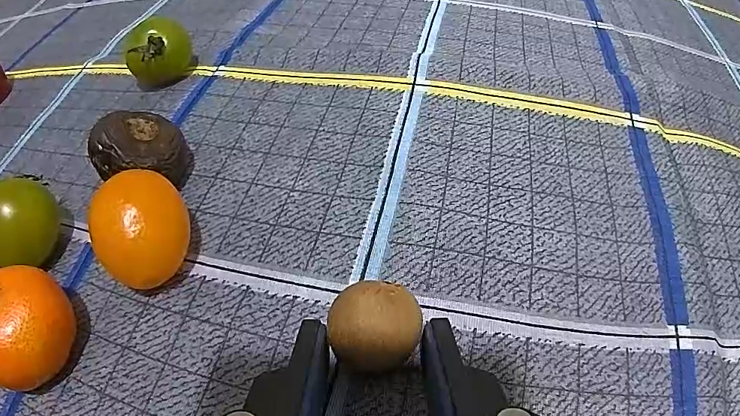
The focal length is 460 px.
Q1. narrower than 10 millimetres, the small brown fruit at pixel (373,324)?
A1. nope

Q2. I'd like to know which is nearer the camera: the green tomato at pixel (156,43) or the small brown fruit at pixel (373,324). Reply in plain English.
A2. The small brown fruit sits closer.

